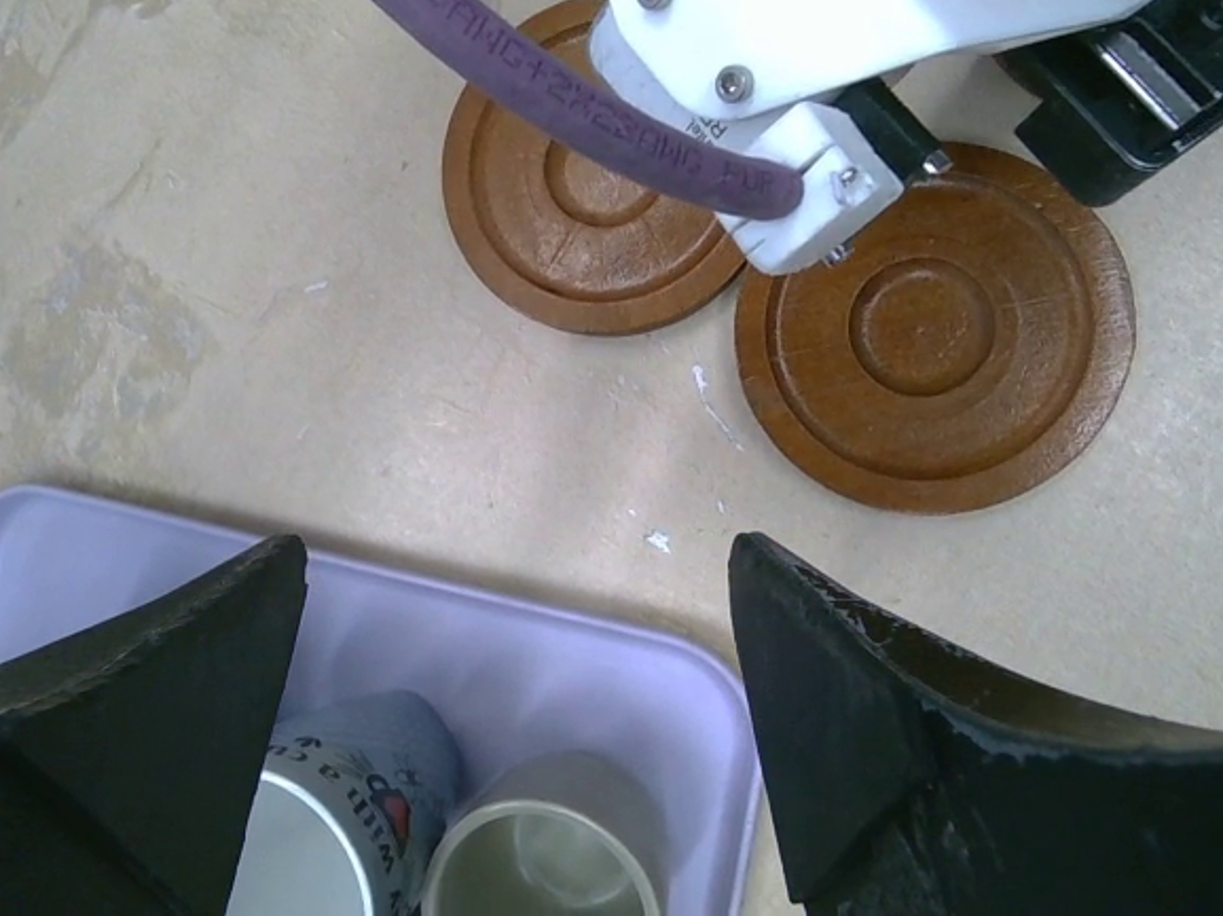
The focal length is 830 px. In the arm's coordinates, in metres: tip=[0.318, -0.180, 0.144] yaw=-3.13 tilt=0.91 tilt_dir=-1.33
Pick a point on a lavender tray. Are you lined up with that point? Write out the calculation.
Lavender tray: pixel (43, 557)
Spot straight below the gripper: (637, 509)
Error right in the picture: about -0.234 m
Error up in the picture: about -0.024 m
Picture right, in the arm's axes = (cos(yaw), sin(yaw)) = (cos(-3.13), sin(-3.13)) = (-1.000, -0.012)
Picture up, in the arm's axes = (-sin(yaw), cos(yaw)) = (0.012, -1.000)
Move = error right * picture right + error up * picture up = -0.234 * (-1.000, -0.012) + (-0.024) * (0.012, -1.000) = (0.234, 0.027) m
Target = tip + move = (0.318, -0.180) + (0.234, 0.027) = (0.552, -0.153) m
Distance to move = sqrt(0.234^2 + 0.027^2) = 0.236 m
Lined up (within 0.02 m)? 0.236 >= 0.02, so no
